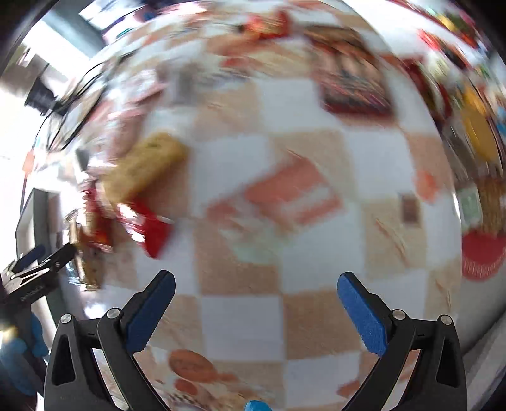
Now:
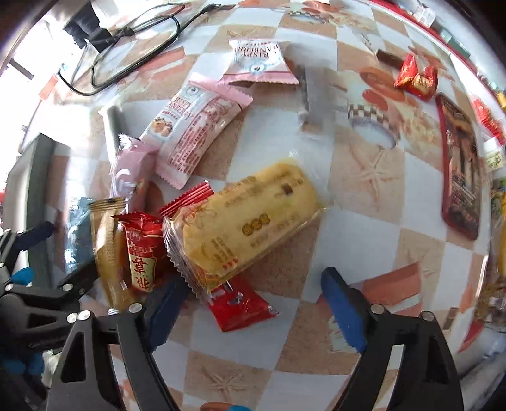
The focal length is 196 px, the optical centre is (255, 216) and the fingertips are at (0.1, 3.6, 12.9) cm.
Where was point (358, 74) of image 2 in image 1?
[217, 53]
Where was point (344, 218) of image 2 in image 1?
[210, 147]
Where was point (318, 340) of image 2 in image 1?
[220, 245]
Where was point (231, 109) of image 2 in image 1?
[131, 121]
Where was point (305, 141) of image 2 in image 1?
[174, 115]
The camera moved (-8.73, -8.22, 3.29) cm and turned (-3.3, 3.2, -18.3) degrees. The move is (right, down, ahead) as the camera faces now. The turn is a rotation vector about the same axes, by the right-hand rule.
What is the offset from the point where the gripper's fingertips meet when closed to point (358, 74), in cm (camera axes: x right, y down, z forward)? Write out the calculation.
Same point in image 1: (217, 53)
Lens distortion: too large to triangulate
Depth: about 12.9 cm
Right of the camera: about 9.8 cm
Down from the camera: about -13.5 cm
Offset = (right, down, depth) - fingertips = (9.8, -13.5, 12.9) - (0.1, 3.6, 12.9) = (9.7, -17.1, 0.0) cm
Would closing now pinch that exact spot? no
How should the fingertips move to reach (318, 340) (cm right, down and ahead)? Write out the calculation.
Same point in image 1: (220, 245)
Lens distortion: too large to triangulate
Depth: about 11.9 cm
Right of the camera: about 4.7 cm
Down from the camera: about 9.2 cm
Offset = (right, down, depth) - fingertips = (4.7, 9.2, 11.9) - (0.1, 3.6, 12.9) = (4.6, 5.6, -1.0) cm
Would closing now pinch that exact spot? no
